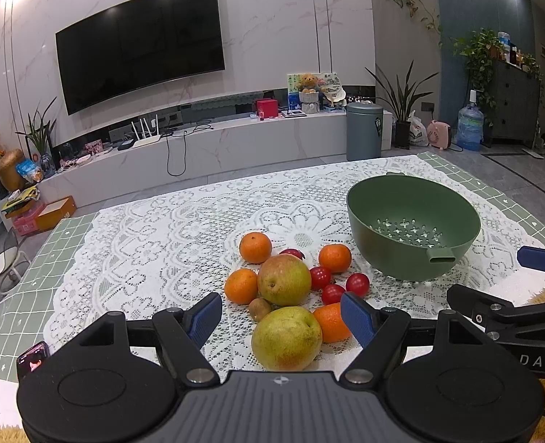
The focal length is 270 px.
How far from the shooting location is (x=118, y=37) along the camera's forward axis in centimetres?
130.8

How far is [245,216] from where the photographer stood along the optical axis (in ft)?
1.676

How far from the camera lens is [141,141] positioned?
168.6cm

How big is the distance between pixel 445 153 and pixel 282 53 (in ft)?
5.058

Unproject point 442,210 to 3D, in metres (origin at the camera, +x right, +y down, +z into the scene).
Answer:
(0.277, -0.020, 0.380)

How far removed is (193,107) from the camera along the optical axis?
181.5 centimetres

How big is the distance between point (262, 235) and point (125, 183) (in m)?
1.687

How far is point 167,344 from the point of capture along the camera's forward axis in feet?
0.244

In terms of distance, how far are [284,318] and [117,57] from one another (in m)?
2.004

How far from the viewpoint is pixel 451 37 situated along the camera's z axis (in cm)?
169.6

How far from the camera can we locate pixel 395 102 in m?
1.807

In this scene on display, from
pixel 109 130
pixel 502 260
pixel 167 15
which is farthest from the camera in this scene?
pixel 109 130

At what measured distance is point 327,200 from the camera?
0.532 m

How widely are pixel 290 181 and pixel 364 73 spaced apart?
1.816m

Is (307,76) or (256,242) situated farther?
(307,76)

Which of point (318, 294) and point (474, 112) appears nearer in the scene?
point (318, 294)

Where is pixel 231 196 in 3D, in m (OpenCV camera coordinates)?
(-0.089, -0.054, 0.585)

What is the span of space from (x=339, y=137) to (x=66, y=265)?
5.996 feet

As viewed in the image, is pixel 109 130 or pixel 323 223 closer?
pixel 323 223

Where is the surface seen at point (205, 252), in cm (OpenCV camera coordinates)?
(-10.9, 5.0, 42.7)

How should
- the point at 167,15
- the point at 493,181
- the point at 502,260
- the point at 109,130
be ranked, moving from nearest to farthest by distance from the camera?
1. the point at 502,260
2. the point at 167,15
3. the point at 493,181
4. the point at 109,130

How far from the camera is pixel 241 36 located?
1.570 meters

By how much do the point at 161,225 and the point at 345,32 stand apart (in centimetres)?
203.0
